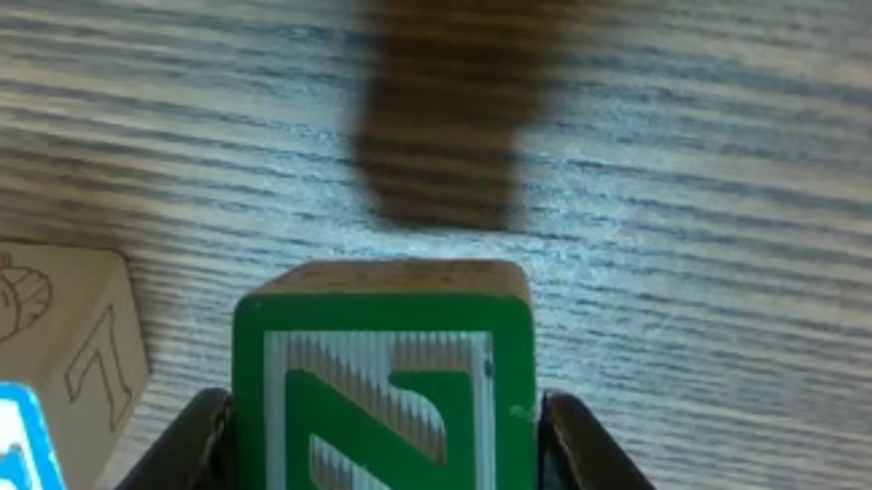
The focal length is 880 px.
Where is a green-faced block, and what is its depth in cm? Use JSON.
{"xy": [383, 351], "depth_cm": 8.5}
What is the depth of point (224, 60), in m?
0.121
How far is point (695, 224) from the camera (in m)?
0.123
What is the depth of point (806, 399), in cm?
13.5
